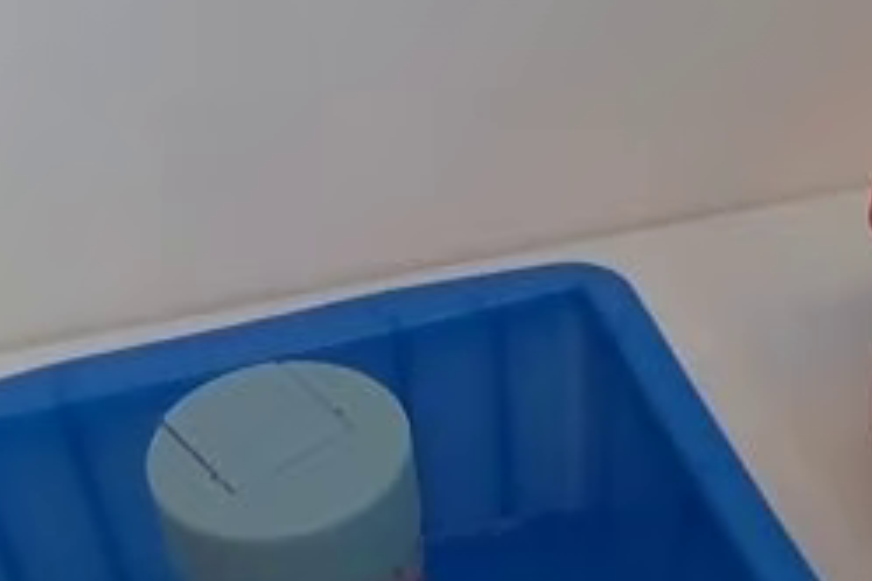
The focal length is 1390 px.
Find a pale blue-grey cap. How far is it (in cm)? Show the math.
Pixel: (281, 467)
Edges: (162, 521), (412, 452)
Size in pixels = √((412 − 162)² + (521 − 452)²) = 259 px
True size ≈ 4.5 cm
Depth = focal length × true size / size in pixels = 1390 × 4.5 / 259 = 24.2 cm
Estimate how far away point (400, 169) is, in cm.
41.1
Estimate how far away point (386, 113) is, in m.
0.397
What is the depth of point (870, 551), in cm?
33.4
